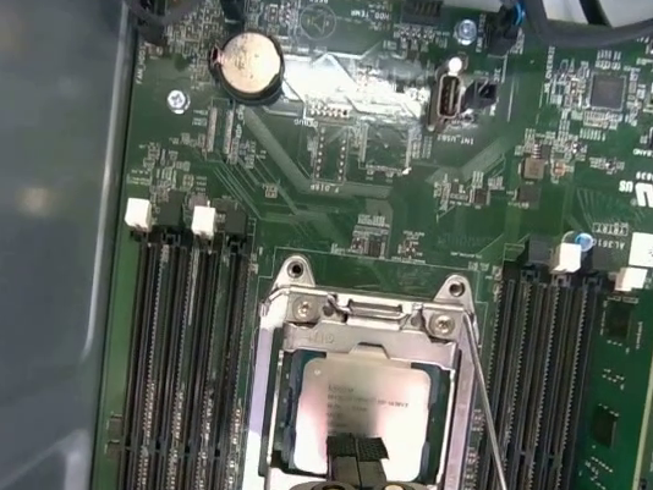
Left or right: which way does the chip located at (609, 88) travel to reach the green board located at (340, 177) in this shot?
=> left
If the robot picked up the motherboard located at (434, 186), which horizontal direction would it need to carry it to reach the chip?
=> right
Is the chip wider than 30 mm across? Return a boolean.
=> false
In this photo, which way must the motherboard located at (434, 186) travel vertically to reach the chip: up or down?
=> up
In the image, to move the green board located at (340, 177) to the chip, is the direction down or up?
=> up
